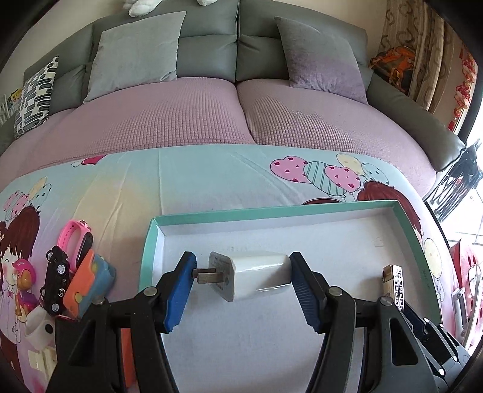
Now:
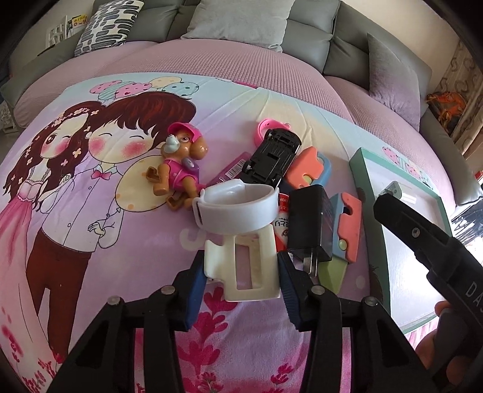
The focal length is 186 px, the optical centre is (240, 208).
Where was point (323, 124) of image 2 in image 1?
[146, 184]
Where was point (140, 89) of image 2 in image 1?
[22, 205]
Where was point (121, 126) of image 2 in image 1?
[11, 252]
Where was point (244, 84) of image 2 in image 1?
[88, 162]
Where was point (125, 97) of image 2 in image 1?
[14, 218]
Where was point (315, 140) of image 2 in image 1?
[118, 224]
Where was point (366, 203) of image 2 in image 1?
hidden
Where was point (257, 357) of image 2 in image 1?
out of view
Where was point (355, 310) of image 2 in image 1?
on the gripper
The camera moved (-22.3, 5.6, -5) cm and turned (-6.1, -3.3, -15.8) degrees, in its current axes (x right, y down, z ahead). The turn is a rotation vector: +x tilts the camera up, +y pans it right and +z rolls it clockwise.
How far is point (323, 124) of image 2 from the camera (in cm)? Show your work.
Same point in image 1: (146, 184)
Lens distortion: too large to triangulate
Depth ≈ 25.7 cm
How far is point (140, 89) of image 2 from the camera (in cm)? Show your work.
Same point in image 1: (22, 205)
Lens distortion: too large to triangulate
Depth ≈ 21.9 cm
